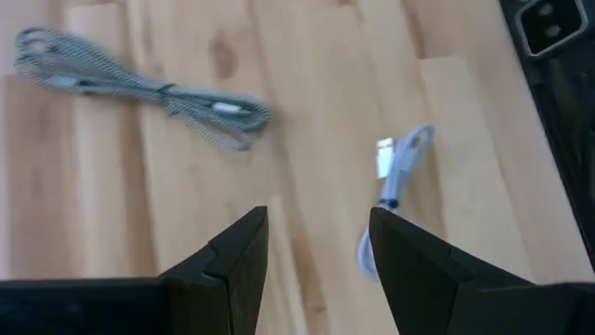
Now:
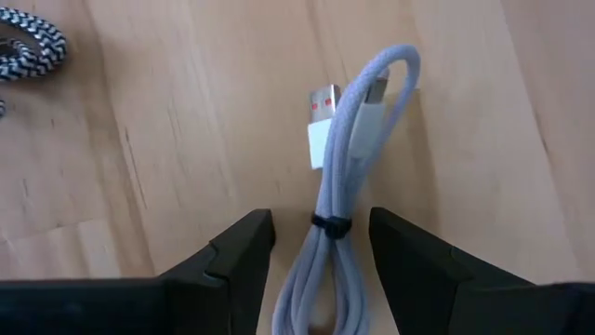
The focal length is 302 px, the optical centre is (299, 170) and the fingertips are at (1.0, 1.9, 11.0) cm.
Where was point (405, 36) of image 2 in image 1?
[425, 115]
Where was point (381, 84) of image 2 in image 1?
[417, 139]
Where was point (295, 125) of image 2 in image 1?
[367, 158]
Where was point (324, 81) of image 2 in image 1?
[383, 136]
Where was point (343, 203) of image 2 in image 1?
[396, 191]
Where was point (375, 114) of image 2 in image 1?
[412, 152]
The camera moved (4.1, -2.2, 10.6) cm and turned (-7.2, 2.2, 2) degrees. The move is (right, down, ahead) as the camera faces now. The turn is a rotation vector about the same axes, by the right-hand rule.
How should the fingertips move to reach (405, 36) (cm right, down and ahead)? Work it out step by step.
In image 1: (425, 115)
Lens distortion: small
With the camera's turn undone = (425, 115) rotated by (7.2, -2.2, -2) degrees = (413, 72)
Disparity in y = 72 - 36 = 36 px
Pixels from centre = 72 - 170 = -98 px
Depth = (focal length * move down - pixels from centre * move ahead) / disparity = (302 * (-2.2) - (-98) * 10.6) / 36 = (-664.4 - (-1038.8)) / 36 = 374.4 / 36 = 10.4 cm
Right of the camera = (x - centre x) * depth / focal length = (405 - 299) * 10.4 / 302 = 3.7 cm
Down from the camera = (y - centre y) * depth / focal length = (36 - 170) * 10.4 / 302 = -4.6 cm
From the fingertips = (right, down, depth) - fingertips = (3.7, -4.6, 10.4) - (1.0, 1.9, 11.0) = (2.7, -6.5, -0.6) cm
Would closing now pinch that exact spot? no
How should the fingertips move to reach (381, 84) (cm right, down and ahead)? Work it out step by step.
In image 1: (417, 139)
Lens distortion: small, but the shift is too small to rely on once the turn is undone
Depth ~ 9.2 cm
Right of the camera = (x - centre x) * depth / focal length = (381 - 299) * 9.2 / 302 = 2.5 cm
Down from the camera = (y - centre y) * depth / focal length = (84 - 170) * 9.2 / 302 = -2.6 cm
From the fingertips = (right, down, depth) - fingertips = (2.5, -2.6, 9.2) - (1.0, 1.9, 11.0) = (1.5, -4.5, -1.8) cm
Would closing now pinch that exact spot? no
